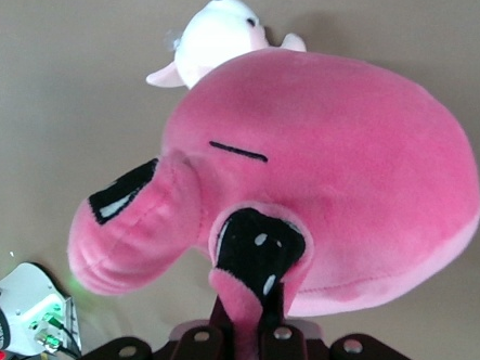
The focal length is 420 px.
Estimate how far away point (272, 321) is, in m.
0.126
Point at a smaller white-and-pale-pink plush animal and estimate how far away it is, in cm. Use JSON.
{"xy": [225, 31], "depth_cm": 42.8}
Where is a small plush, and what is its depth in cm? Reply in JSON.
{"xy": [314, 172], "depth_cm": 16.2}
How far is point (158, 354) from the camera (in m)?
0.116
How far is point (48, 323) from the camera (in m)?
0.910
